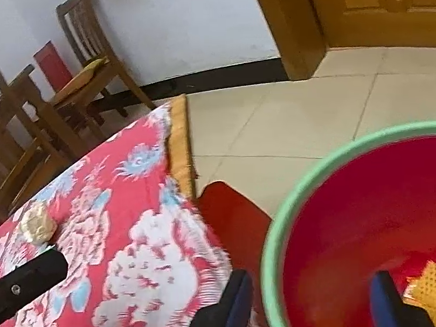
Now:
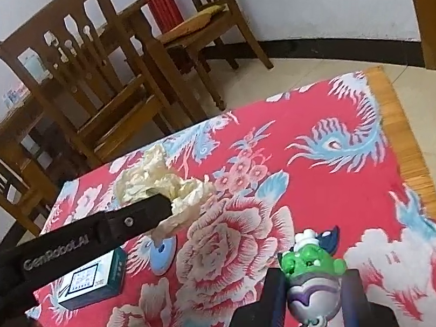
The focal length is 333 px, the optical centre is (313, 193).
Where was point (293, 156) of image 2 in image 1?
[115, 176]
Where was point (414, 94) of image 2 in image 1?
[277, 106]
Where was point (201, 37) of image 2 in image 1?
[87, 93]
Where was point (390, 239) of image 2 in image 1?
[154, 214]
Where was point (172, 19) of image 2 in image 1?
[62, 78]
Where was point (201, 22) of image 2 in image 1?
[86, 78]
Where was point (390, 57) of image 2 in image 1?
[257, 77]
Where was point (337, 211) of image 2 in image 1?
[131, 205]
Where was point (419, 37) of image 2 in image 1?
[278, 54]
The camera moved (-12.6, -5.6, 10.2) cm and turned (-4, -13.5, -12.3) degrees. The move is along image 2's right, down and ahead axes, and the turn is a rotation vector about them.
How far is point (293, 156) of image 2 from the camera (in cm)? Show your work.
Same point in image 1: (115, 176)
Lens distortion: too large to triangulate
Depth ≈ 30.3 cm
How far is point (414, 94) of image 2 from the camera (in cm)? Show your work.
Same point in image 1: (277, 106)
Lens distortion: too large to triangulate
Depth ≈ 121.2 cm
